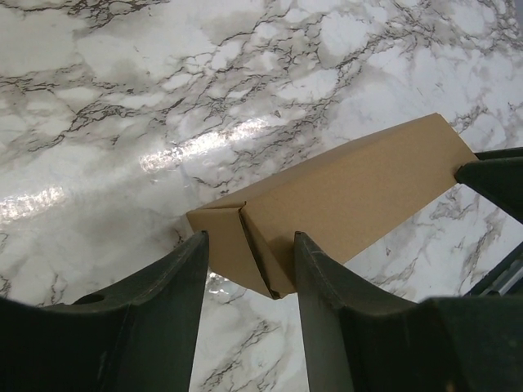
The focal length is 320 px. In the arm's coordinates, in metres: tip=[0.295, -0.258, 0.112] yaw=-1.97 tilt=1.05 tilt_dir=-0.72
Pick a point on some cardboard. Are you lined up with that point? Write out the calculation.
Cardboard: at (346, 196)
Spot straight below the gripper: (247, 240)
Error right in the image ≈ 0.053 m
Error up in the image ≈ 0.023 m
Image right, in the arm's axes = (cos(yaw), sin(yaw)) = (cos(-1.97), sin(-1.97)) = (-0.389, -0.921)
Image up, in the arm's axes = (-sin(yaw), cos(yaw)) = (0.921, -0.389)
Move = error right × image right + error up × image up = 0.053 × (-0.389, -0.921) + 0.023 × (0.921, -0.389) = (0.001, -0.058) m
Target = tip + move = (0.295, -0.258) + (0.001, -0.058) = (0.296, -0.316) m
Length of the move = √(0.001² + (-0.058)²) = 0.058 m
Lined up (within 0.02 m)? 0.058 ≥ 0.02, so no
